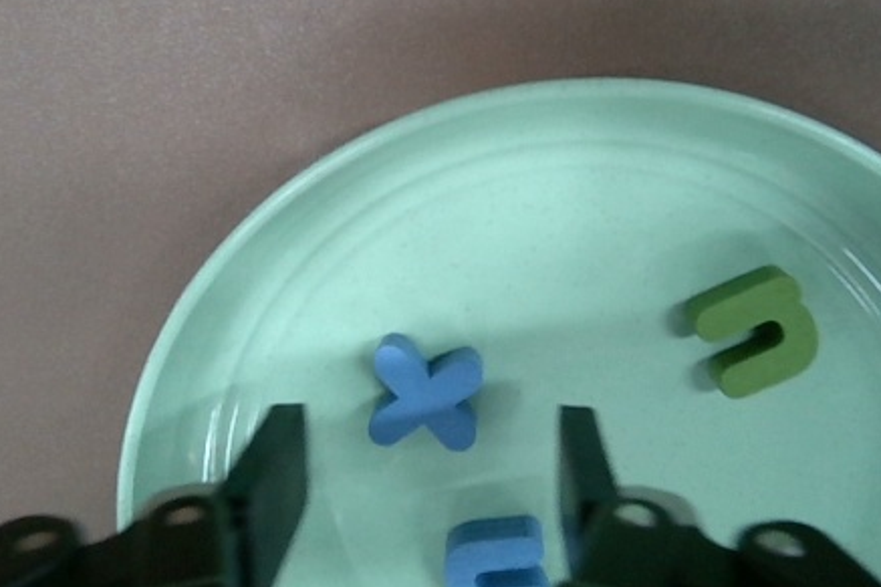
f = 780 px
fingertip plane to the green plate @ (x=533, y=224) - 13 mm
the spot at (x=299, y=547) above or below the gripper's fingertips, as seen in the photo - Below
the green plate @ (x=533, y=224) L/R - Right
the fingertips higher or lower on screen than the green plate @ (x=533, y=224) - Lower
